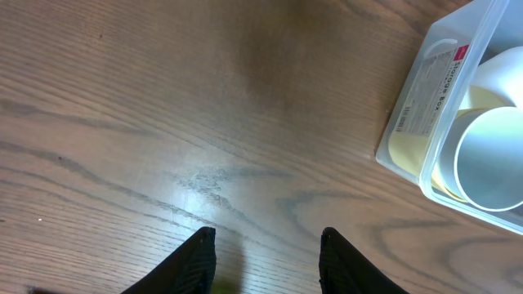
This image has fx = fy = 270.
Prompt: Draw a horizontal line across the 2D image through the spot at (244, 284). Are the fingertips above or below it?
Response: above

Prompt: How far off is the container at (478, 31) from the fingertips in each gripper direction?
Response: 158 mm to the right; 65 mm up; 141 mm forward

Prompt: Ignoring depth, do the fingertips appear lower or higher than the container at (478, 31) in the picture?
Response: lower

